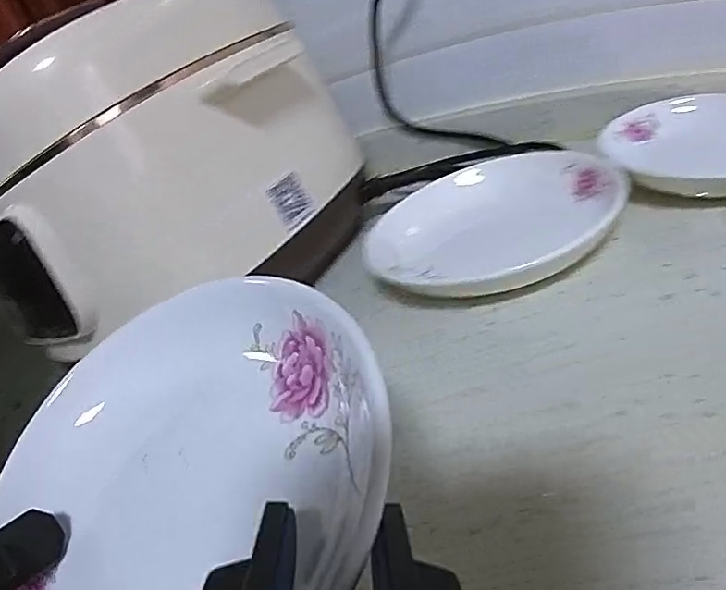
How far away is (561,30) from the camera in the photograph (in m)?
0.378

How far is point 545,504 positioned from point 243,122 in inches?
9.84

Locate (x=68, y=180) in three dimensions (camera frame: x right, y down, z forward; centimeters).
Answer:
(-14.9, -6.4, 26.0)

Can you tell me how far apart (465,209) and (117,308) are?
22.2 cm

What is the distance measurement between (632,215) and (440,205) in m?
0.126

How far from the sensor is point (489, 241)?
31.5cm

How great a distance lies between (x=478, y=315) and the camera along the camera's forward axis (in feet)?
0.849

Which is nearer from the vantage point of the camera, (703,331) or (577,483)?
(577,483)

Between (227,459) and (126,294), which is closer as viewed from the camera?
(227,459)

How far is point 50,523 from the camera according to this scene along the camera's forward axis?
15.7cm

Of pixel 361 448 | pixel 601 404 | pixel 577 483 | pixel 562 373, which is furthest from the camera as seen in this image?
pixel 562 373

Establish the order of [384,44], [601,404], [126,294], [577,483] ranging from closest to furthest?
[577,483] → [601,404] → [126,294] → [384,44]

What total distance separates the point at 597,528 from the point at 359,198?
0.975 feet

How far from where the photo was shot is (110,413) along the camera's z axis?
0.632ft

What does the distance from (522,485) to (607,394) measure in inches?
1.86

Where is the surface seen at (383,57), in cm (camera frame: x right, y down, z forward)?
(1.9, -20.6, 45.8)

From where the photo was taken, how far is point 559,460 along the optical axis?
168 millimetres

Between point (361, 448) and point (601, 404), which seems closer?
point (361, 448)

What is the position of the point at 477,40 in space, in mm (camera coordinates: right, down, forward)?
(92, -206, 414)

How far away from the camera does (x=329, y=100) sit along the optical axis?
386 mm

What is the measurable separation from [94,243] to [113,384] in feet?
0.349

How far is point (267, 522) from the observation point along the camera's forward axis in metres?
0.106

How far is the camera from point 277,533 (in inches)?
3.98
